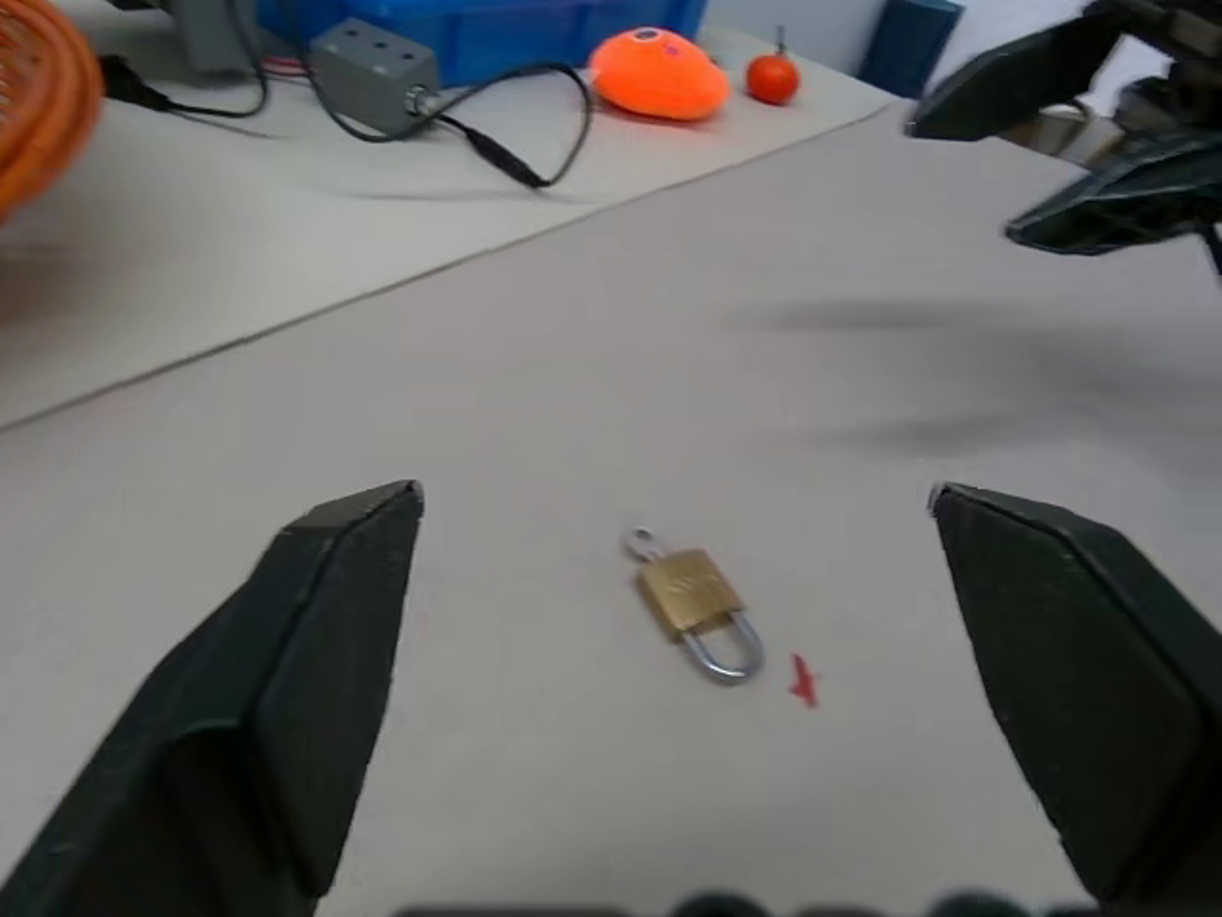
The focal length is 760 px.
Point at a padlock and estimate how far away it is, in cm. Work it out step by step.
Position in the image: (690, 593)
Endpoints: (638, 528), (749, 676)
Size in the image = √((749 - 638)² + (676 - 528)²) = 185 px
Real size ≈ 5.6 cm
Depth = focal length × real size / size in the image = 760 × 5.6 / 185 = 23.0 cm
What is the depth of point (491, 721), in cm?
18.1
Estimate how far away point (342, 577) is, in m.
0.073
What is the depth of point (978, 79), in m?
0.253
